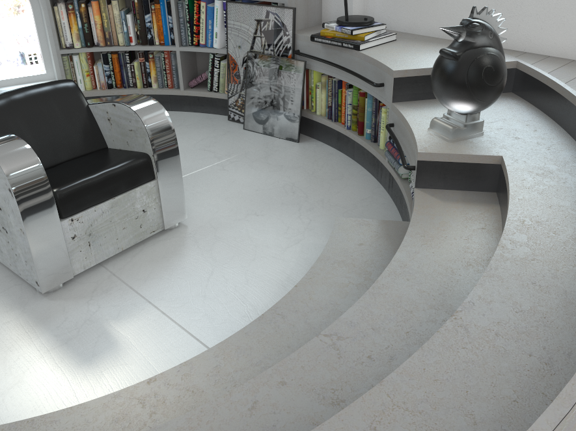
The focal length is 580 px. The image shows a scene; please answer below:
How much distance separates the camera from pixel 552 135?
261cm

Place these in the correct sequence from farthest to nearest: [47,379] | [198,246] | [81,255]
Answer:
[198,246]
[81,255]
[47,379]

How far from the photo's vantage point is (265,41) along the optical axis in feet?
12.8

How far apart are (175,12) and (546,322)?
3526 mm

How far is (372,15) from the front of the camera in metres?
3.86

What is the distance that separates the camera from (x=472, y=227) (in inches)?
89.0

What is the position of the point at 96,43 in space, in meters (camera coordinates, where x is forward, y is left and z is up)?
(4.35, 1.46, 1.31)

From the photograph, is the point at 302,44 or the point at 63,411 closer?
the point at 63,411

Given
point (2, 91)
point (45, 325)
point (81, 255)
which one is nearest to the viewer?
point (45, 325)

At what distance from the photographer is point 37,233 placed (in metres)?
2.35

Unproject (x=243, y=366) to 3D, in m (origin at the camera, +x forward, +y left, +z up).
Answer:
(1.87, 0.14, -0.49)

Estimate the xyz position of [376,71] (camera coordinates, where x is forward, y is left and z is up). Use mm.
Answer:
(3177, -490, 796)

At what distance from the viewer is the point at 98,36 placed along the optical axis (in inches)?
170

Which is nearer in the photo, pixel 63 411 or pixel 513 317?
pixel 513 317

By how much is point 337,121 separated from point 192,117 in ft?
4.11

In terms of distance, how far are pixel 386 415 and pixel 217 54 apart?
3529 mm

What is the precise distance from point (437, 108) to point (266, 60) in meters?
1.41

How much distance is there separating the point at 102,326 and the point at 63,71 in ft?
8.99

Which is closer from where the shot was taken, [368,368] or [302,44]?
[368,368]

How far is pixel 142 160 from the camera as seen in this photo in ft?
8.82

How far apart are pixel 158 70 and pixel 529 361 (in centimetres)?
375

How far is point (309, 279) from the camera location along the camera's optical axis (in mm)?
2278

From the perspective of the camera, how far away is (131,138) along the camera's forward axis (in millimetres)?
2766
